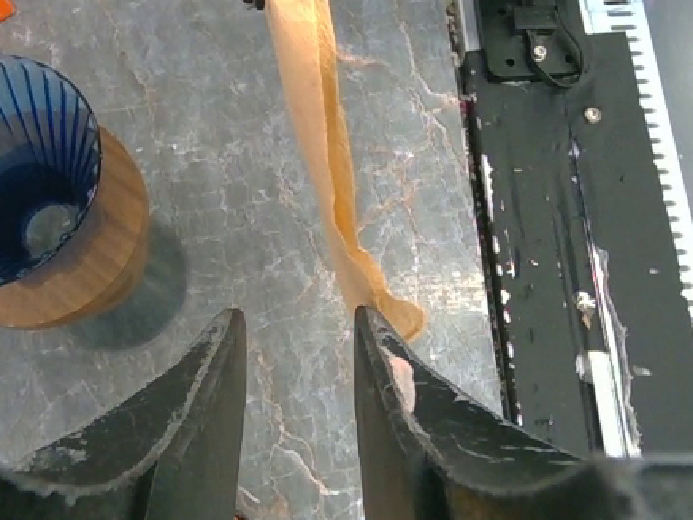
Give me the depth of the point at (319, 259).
Close to 17.1 in.
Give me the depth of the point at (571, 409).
Close to 16.4 in.
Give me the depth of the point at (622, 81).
Close to 18.5 in.
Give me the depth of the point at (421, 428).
Close to 3.3 in.
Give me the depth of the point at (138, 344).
Close to 16.5 in.
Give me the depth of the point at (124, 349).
Close to 16.4 in.
